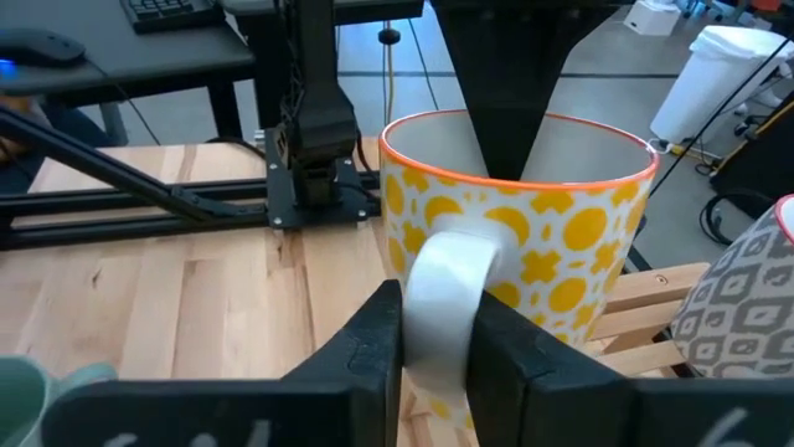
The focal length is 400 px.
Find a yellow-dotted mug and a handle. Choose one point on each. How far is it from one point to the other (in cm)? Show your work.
Yellow-dotted mug: pixel (525, 240), depth ≈ 10.3 cm
Handle: pixel (448, 277), depth ≈ 8.9 cm
Gap across the image ≈ 2.3 cm
Depth gap = 10.3 − 8.9 = 1.4 cm
Distance = √(gap across the image² + depth gap²) = √(2.3² + 1.4²) = 2.7 cm
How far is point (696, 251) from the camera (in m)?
1.717
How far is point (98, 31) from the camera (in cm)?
68.3
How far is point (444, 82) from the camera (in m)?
2.620
